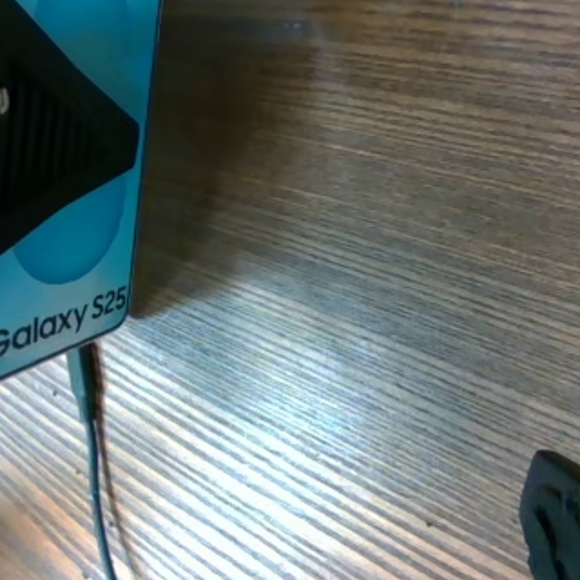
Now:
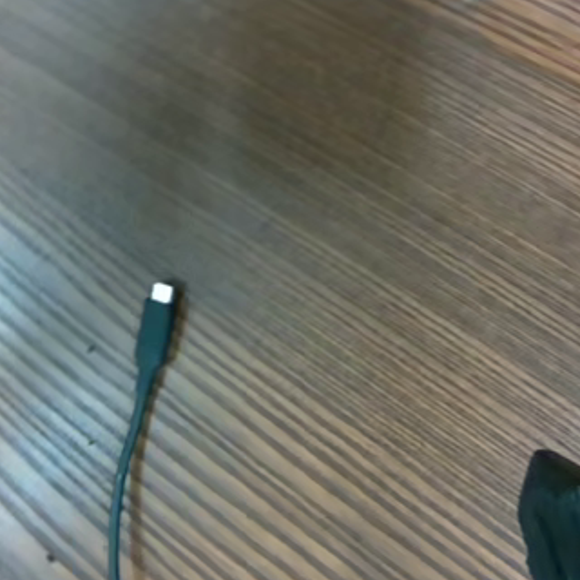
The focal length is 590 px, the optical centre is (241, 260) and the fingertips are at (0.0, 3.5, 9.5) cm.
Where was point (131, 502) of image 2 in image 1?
[114, 517]
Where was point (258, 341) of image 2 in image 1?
[146, 354]
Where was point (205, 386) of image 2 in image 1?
[128, 404]
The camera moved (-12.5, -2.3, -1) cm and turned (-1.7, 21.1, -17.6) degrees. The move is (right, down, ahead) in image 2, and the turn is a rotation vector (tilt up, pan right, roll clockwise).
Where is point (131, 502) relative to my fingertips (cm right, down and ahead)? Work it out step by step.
In image 1: (114, 517)
Lens distortion: small
Corrected for the turn = (114, 517) rotated by (1.7, -21.1, 17.6) degrees = (-229, 448)
Disparity in x = -229 - 131 = -360 px
Pixels from centre = -229 - 241 = -470 px
Depth = (focal length · move right - pixels from centre · move ahead) / disparity = (590 · (-12.5) - (-470) · (-1)) / (-360) = (-7375 - 470) / (-360) = -7845 / (-360) = 21.8 cm
Right of the camera = (x - centre x) · depth / focal length = (131 - 241) · 21.8 / 590 = -4.1 cm
Down from the camera = (y - centre y) · depth / focal length = (502 - 260) · 21.8 / 590 = 8.9 cm
From the fingertips = (right, down, depth) - fingertips = (-4.1, 8.9, 21.8) - (0.0, 3.5, 9.5) = (-4.1, 5.4, 12.3) cm
Between the fingers? no
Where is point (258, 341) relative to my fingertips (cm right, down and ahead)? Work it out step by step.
In image 1: (146, 354)
Lens distortion: small
Corrected for the turn = (146, 354) rotated by (1.7, -21.1, 17.6) degrees = (-125, 274)
Disparity in x = -125 - 258 = -383 px
Pixels from centre = -125 - 241 = -366 px
Depth = (focal length · move right - pixels from centre · move ahead) / disparity = (590 · (-12.5) - (-366) · (-1)) / (-383) = (-7375 - 366) / (-383) = -7741 / (-383) = 20.2 cm
Right of the camera = (x - centre x) · depth / focal length = (258 - 241) · 20.2 / 590 = 0.6 cm
Down from the camera = (y - centre y) · depth / focal length = (341 - 260) · 20.2 / 590 = 2.8 cm
From the fingertips = (right, down, depth) - fingertips = (0.6, 2.8, 20.2) - (0.0, 3.5, 9.5) = (0.6, -0.7, 10.7) cm
Between the fingers? no
